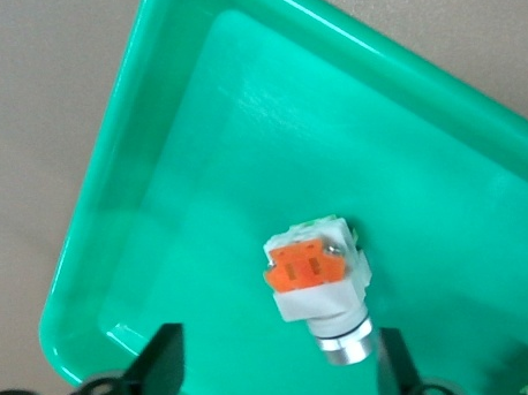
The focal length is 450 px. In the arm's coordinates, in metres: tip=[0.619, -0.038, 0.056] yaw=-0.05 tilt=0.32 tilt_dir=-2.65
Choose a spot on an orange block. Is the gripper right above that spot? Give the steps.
Orange block: pixel (316, 280)
Spot straight below the gripper: (305, 317)
Gap right in the image ≈ 0.006 m
Gap up in the image ≈ 0.019 m
Image right, in the arm's axes = (cos(yaw), sin(yaw)) = (cos(-0.05), sin(-0.05)) = (0.999, -0.050)
Image up, in the arm's axes = (-sin(yaw), cos(yaw)) = (0.050, 0.999)
Move = gap right × image right + gap up × image up = 0.006 × (0.999, -0.050) + 0.019 × (0.050, 0.999) = (0.007, 0.019) m
Goal = tip + move = (0.619, -0.038) + (0.007, 0.019) = (0.626, -0.019) m
Distance to move = √(0.007² + 0.019²) = 0.02025 m
Lined up (within 0.02 m)? 0.02025 ≥ 0.02, so no
